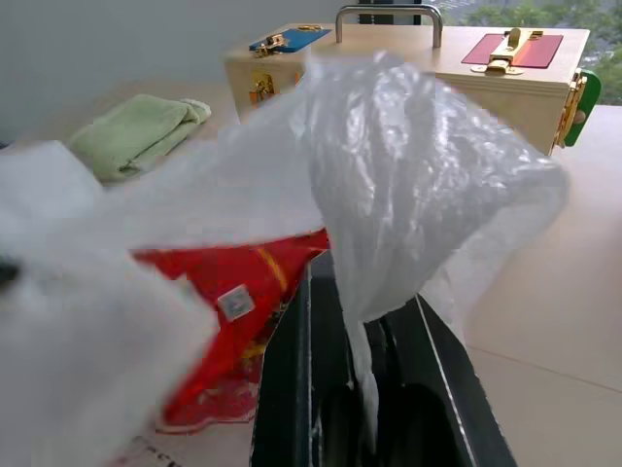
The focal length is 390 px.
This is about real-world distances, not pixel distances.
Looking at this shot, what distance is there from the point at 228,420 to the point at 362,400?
18.2 centimetres

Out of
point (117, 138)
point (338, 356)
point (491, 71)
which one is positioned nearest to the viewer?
point (338, 356)

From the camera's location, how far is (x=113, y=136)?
18.98 inches

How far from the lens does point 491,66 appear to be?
271 millimetres

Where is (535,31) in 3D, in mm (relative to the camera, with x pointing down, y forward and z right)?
(-170, 315, 190)

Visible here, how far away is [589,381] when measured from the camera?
8.62 inches

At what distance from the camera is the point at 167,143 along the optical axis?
18.91 inches

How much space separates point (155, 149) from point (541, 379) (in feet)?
1.480

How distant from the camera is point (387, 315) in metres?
0.066

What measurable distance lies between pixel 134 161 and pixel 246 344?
34.7 cm

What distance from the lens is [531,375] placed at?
0.225 meters

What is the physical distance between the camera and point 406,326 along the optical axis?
0.064 meters

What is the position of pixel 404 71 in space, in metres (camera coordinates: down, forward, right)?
(-0.034, 0.080, 0.020)

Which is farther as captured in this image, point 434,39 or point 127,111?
point 127,111

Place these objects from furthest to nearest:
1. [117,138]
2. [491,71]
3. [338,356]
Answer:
[117,138], [491,71], [338,356]

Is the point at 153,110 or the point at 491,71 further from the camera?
the point at 153,110

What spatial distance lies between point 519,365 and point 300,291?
21.8 centimetres

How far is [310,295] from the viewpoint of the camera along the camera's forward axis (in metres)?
0.067

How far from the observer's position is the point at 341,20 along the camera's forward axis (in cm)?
35.1

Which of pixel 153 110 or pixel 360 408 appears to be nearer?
pixel 360 408

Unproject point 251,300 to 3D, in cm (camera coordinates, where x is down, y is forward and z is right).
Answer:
(3.0, 17.8, -2.6)

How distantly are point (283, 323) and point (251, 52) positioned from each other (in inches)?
14.47
